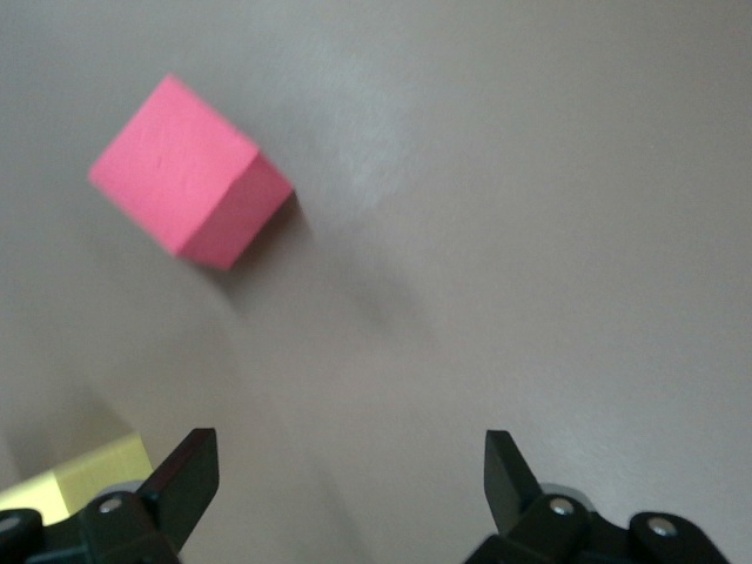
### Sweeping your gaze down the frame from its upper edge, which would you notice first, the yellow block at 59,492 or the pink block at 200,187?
the pink block

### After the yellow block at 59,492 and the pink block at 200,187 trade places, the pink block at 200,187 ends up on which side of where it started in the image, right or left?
left

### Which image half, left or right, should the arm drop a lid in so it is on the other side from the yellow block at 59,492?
right

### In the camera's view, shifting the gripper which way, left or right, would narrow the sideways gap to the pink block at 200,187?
left

